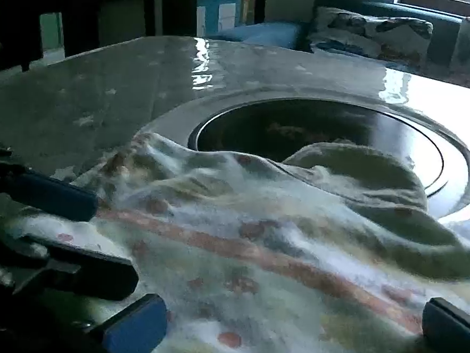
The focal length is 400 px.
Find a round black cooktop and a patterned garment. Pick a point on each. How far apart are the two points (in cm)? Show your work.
Round black cooktop: at (274, 128), depth ≈ 38.4 cm
Patterned garment: at (295, 275), depth ≈ 17.3 cm
Offset in the image plane ≈ 10.7 cm
Depth offset = 38.4 - 17.3 = 21.1 cm
Distance = sqrt(offset in the image plane^2 + depth offset^2) = sqrt(10.7^2 + 21.1^2) = 23.7 cm
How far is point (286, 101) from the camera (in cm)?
45.4
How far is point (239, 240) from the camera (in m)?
0.192
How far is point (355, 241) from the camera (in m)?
0.201
